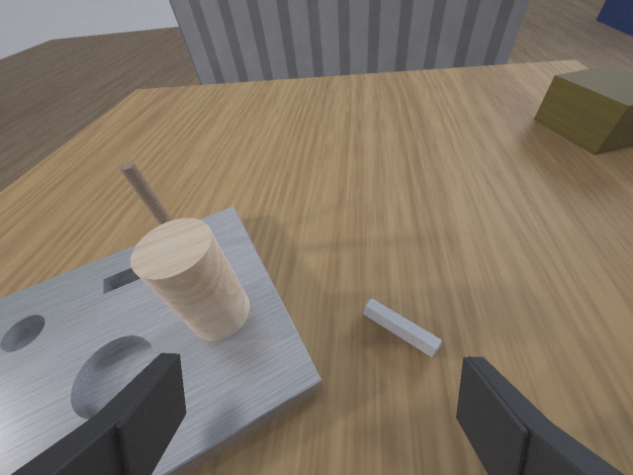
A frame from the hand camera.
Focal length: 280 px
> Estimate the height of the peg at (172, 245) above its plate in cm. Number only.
4.5
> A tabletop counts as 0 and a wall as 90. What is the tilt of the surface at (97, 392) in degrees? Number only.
0
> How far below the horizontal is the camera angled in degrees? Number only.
48
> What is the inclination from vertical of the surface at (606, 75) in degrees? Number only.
90
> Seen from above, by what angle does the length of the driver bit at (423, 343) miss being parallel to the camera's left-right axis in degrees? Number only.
39
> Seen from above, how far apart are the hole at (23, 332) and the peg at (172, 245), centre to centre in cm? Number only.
9.0
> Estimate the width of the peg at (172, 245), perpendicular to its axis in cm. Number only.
2.5
